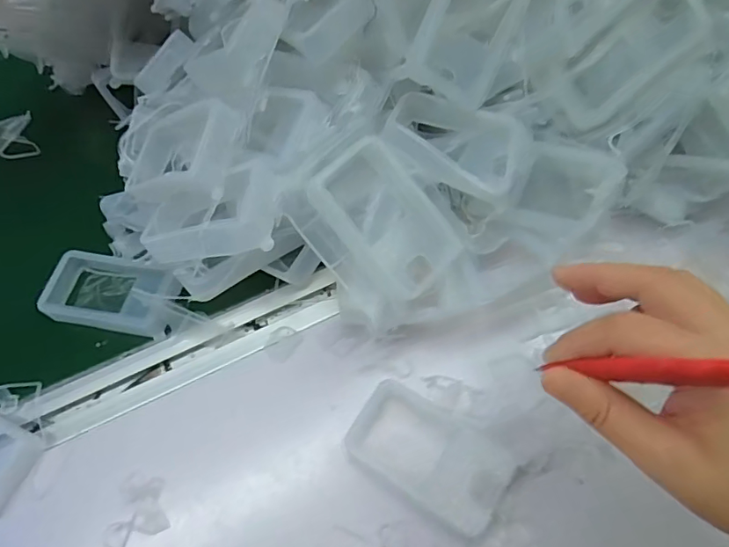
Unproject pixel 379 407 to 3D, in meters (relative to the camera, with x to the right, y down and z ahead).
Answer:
(0.009, 0.084, 0.312)

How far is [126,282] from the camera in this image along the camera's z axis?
39.5 centimetres

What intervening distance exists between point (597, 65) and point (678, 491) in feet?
0.861

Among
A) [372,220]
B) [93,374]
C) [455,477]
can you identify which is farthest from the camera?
[93,374]

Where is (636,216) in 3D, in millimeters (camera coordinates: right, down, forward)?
(201, -42, 372)

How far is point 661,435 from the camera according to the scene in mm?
190

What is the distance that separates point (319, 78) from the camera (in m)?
0.335

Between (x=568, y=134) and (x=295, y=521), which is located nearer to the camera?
(x=295, y=521)

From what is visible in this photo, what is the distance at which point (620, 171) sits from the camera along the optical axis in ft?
1.012

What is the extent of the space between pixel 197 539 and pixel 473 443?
0.174 meters

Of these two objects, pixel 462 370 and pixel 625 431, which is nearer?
pixel 625 431

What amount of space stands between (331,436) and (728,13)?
0.382 metres

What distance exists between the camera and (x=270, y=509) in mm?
304

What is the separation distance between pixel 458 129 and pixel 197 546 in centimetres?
31.7

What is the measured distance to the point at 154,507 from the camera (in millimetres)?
306

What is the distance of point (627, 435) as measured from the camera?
198mm

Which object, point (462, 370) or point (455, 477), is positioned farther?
point (462, 370)

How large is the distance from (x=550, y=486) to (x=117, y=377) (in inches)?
11.83

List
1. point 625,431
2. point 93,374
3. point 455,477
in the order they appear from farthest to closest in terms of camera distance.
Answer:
point 93,374 → point 455,477 → point 625,431

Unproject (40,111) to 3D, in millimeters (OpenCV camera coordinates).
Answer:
(-601, -301, 927)

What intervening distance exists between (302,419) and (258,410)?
29 millimetres

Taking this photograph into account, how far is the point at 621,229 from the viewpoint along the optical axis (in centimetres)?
37.6

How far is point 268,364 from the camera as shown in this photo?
34.0 cm
